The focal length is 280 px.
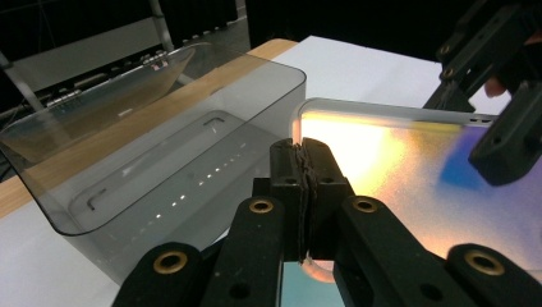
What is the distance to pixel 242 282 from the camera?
1.90 inches

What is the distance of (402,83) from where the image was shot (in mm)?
432

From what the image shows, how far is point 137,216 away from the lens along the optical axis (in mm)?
171

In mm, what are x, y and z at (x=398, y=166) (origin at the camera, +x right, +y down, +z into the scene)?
(52, 5, 114)

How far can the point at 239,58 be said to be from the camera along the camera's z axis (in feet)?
1.05

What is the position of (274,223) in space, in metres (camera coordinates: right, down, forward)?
(0.001, 0.016, 0.064)

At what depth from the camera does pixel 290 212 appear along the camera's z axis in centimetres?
7.8

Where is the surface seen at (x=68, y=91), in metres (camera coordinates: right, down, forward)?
(-1.214, -0.374, 1.648)

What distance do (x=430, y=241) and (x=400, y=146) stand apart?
39mm

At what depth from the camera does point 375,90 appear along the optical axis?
0.42m

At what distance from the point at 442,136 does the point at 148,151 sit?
0.33 m

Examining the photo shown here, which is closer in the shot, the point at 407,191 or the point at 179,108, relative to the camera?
the point at 407,191

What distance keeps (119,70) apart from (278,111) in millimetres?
2043

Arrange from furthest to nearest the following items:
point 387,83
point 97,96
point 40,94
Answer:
point 40,94 > point 387,83 > point 97,96

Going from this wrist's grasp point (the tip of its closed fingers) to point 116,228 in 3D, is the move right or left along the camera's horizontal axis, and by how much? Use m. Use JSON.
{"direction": "left", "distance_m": 0.101}

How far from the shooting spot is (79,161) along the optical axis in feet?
0.99

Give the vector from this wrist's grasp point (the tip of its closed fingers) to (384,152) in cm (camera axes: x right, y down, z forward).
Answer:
(3.7, -0.8, 0.1)

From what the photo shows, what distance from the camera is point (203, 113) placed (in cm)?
40.6

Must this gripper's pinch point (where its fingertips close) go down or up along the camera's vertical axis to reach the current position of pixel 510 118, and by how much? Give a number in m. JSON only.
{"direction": "up", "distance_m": 0.020}

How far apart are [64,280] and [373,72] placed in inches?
19.07

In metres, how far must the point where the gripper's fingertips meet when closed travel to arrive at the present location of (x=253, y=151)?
0.13

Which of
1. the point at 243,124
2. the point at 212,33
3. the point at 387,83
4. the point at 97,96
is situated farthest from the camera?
the point at 212,33

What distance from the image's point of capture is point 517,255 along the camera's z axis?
0.326 feet

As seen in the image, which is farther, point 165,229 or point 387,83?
point 387,83

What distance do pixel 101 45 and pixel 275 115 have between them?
5.260 feet

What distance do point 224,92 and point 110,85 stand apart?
14.2 cm

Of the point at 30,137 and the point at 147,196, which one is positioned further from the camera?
the point at 30,137
